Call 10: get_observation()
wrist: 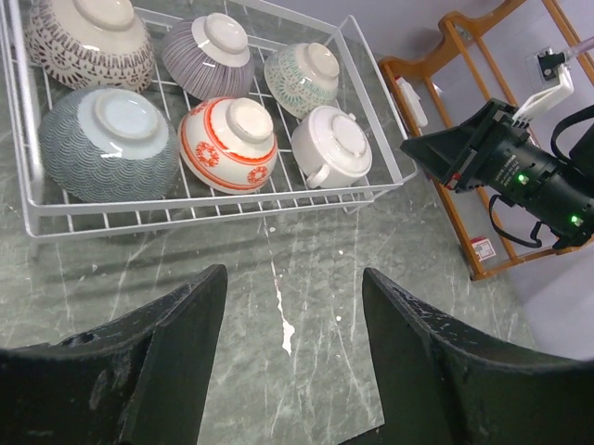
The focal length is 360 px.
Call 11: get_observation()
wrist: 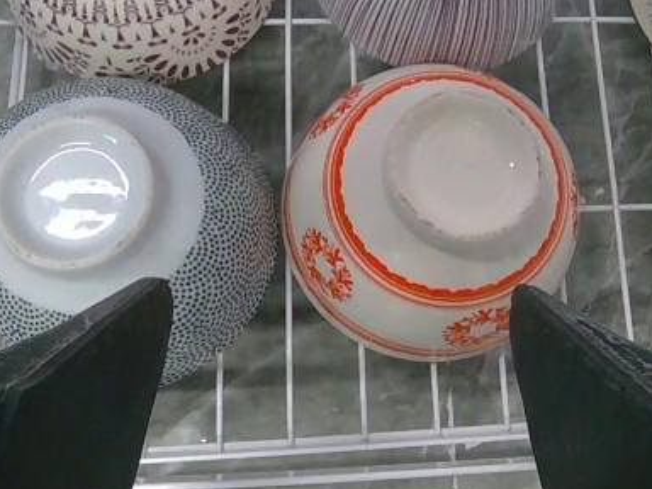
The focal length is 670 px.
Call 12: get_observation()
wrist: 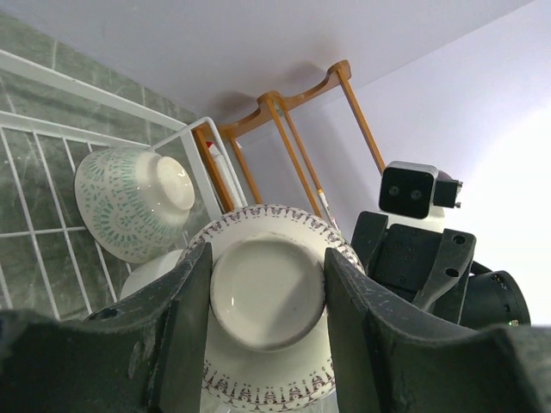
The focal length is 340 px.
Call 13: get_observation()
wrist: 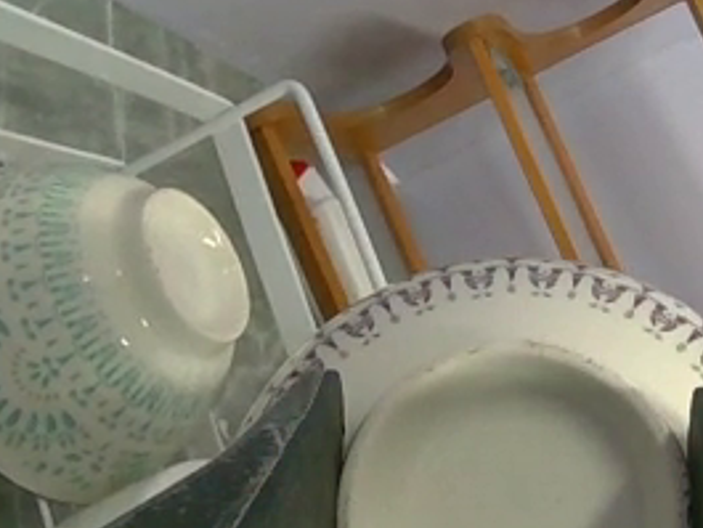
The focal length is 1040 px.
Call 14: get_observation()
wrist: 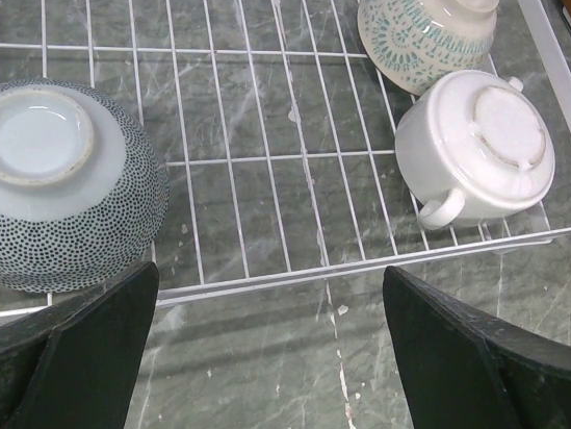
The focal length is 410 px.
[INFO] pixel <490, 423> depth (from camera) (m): 0.08
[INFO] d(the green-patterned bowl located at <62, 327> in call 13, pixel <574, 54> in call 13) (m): 0.53
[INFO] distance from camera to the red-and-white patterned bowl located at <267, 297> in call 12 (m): 0.14
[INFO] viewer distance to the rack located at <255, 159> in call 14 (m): 0.32
